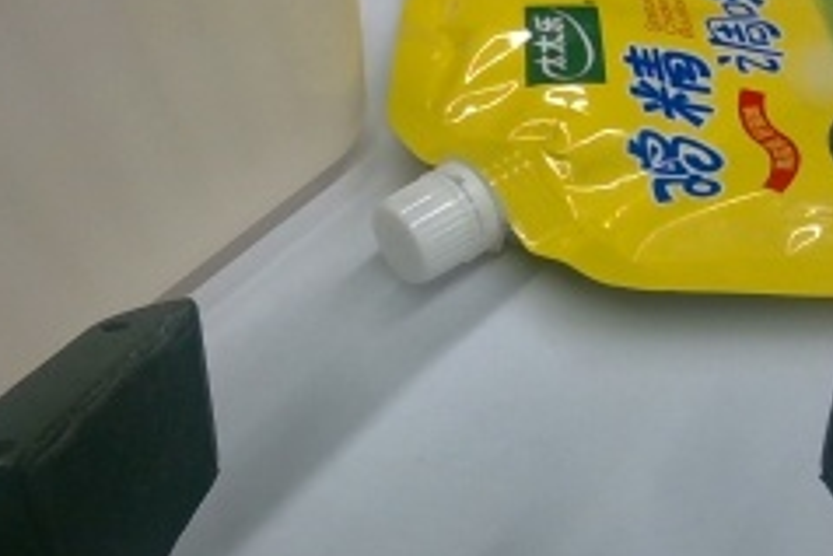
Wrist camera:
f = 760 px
> Before I pick it up, is the cap at 435,225 wider than 4 centimeters? Answer yes or no.
no
> What is the distance between the camera and the cap at 435,225 (cm)? Leave out the unit.
15.6
> What's the physical length of the cap at 435,225 (cm)? Leave out the unit.
2.8
> What depth would a depth sensor at the camera report for the yellow pouch at 817,117 (cm)? Leave out the unit.
17.5
